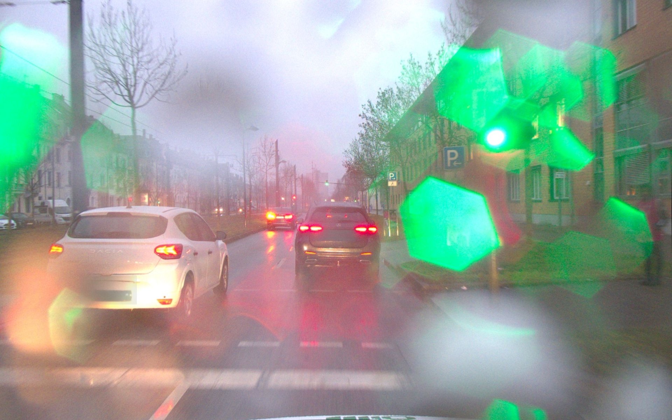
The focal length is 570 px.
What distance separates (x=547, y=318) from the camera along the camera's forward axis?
24.7 feet

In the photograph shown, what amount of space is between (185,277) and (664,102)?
2065 cm

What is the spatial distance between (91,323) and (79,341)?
0.21 meters

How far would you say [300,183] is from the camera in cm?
1149

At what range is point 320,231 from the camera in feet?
37.7

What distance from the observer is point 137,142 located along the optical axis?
1703 cm

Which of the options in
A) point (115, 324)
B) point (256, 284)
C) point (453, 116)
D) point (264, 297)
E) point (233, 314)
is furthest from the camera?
point (453, 116)

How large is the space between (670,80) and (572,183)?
8.70 metres

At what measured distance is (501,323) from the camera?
7.54m

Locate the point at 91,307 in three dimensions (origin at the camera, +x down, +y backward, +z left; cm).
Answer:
(106, -624, 276)

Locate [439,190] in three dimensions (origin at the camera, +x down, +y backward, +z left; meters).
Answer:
(-0.40, -15.34, -2.67)

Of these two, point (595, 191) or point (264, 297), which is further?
point (595, 191)

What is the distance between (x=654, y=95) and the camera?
72.2 feet

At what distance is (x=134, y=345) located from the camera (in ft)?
20.4

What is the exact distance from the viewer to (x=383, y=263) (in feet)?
37.8

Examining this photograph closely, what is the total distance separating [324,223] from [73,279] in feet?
19.4

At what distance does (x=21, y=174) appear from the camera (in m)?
69.3

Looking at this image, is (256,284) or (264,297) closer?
(264,297)

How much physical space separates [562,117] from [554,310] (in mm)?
25438

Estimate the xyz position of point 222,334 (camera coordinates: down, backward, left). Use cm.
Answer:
(145, -669, 141)

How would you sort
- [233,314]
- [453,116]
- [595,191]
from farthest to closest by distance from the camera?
[595,191] > [453,116] > [233,314]

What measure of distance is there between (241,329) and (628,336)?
14.5ft

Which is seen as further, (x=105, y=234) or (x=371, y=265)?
(x=371, y=265)
